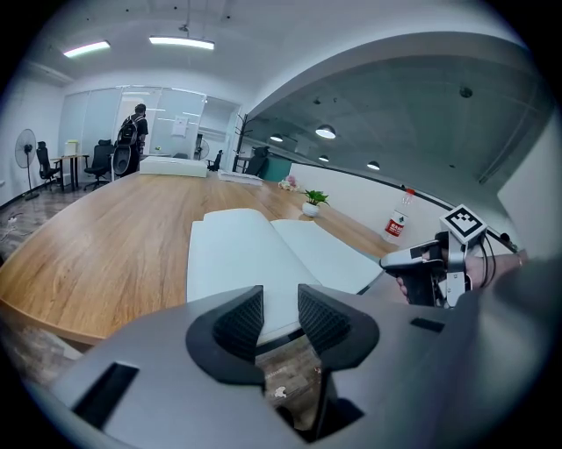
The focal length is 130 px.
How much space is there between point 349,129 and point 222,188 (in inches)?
193.53

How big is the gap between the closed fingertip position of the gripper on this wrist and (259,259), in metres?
0.06

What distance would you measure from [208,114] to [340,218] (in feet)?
14.01

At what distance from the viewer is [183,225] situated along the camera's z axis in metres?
0.20

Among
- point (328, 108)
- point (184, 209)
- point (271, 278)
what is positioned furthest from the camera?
point (328, 108)

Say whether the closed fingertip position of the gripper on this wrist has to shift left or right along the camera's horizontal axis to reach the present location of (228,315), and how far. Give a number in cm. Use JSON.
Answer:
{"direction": "left", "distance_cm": 3.8}

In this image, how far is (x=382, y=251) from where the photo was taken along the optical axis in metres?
0.34

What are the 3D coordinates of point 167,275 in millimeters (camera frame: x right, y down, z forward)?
(-118, 56, 109)

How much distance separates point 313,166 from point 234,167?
6.936 ft

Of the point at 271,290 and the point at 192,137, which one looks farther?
the point at 192,137

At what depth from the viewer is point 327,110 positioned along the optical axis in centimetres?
304.3

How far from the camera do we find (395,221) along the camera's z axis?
414 millimetres

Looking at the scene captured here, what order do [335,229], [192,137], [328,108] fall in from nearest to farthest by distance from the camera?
[335,229] < [192,137] < [328,108]

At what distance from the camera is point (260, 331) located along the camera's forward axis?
99 mm

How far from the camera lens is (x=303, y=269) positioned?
15.7cm

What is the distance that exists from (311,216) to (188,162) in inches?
25.51

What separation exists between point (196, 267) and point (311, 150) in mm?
6322

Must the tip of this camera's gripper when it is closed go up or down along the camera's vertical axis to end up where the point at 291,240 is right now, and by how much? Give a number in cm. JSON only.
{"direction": "up", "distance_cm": 2.3}

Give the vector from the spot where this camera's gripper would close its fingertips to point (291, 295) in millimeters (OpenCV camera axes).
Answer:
(5, 24, 19)

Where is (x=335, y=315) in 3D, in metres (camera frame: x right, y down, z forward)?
(0.034, 0.056, 0.067)

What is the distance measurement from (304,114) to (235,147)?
282.6 centimetres

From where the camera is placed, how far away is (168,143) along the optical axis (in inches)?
89.46

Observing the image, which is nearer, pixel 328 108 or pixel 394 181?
pixel 328 108

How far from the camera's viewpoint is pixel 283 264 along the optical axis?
0.15 meters

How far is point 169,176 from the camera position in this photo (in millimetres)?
454

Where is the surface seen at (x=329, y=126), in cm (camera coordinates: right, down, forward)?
(124.7, -240.6, 278.6)

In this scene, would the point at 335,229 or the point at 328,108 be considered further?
the point at 328,108
